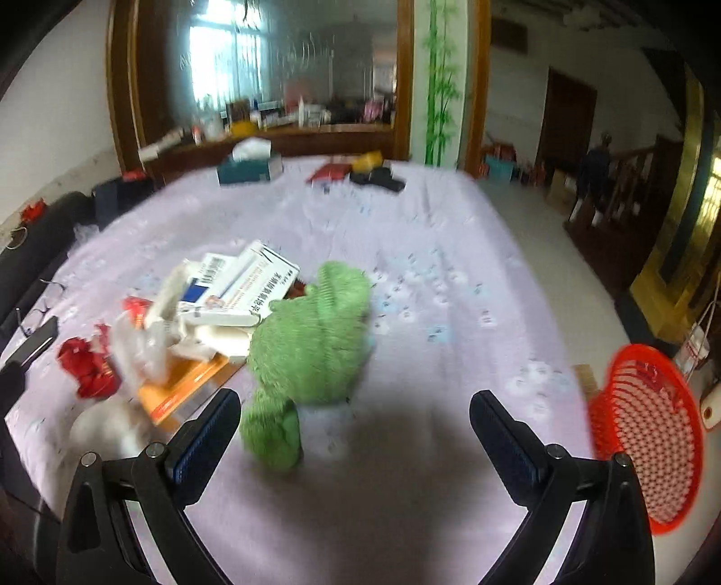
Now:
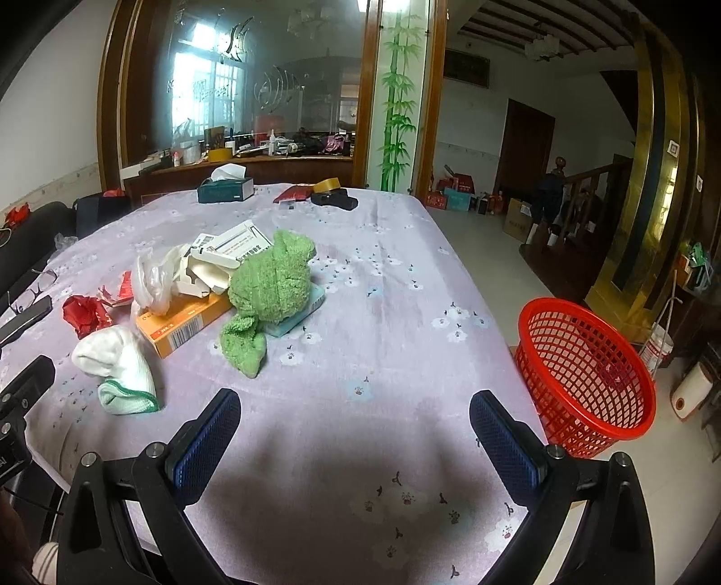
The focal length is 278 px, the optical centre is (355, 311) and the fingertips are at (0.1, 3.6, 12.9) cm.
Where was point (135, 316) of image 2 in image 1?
[133, 386]
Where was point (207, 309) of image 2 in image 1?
[220, 371]
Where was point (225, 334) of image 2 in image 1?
[247, 423]
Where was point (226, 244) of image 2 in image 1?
[234, 283]
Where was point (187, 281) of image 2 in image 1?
[188, 343]
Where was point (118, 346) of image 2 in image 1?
[114, 436]
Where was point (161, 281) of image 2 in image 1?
[149, 353]
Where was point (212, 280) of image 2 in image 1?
[222, 340]
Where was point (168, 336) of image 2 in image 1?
[173, 413]
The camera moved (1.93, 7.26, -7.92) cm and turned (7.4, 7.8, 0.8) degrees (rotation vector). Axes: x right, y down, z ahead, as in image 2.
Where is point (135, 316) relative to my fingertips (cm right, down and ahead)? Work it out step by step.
Same point in image 1: (133, 386)
Lens distortion: too large to triangulate
Estimated depth ≈ 21.8 cm
Right of the camera ≈ -22.6 cm
Down from the camera ≈ 0.5 cm
Offset = (right, down, depth) − fingertips = (-22.6, 0.5, 21.8) − (0.1, 3.6, 12.9) = (-22.7, -3.1, 8.9) cm
Between the fingers? no
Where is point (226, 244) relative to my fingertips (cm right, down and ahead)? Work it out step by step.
Same point in image 1: (234, 283)
Lens distortion: too large to triangulate
Estimated depth ≈ 26.5 cm
Right of the camera ≈ -13.6 cm
Down from the camera ≈ -7.1 cm
Offset = (right, down, depth) − fingertips = (-13.6, -7.1, 26.5) − (0.1, 3.6, 12.9) = (-13.7, -10.7, 13.6) cm
Between the fingers? no
